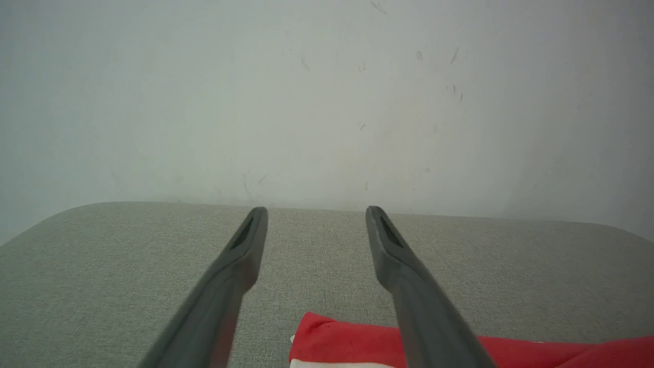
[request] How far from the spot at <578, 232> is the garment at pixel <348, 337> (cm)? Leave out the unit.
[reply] 48.6
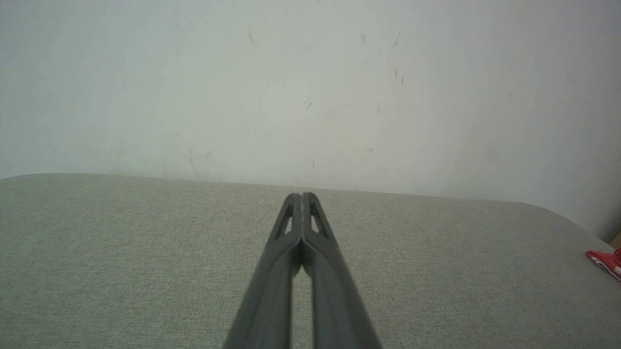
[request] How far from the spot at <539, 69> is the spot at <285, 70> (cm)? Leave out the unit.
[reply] 54.4
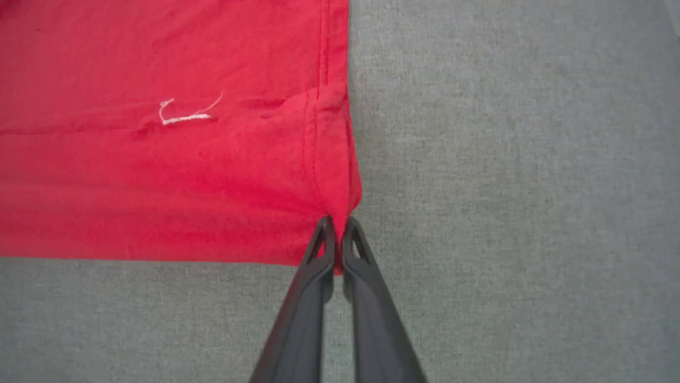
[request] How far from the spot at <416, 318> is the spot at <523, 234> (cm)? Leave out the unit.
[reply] 7.8
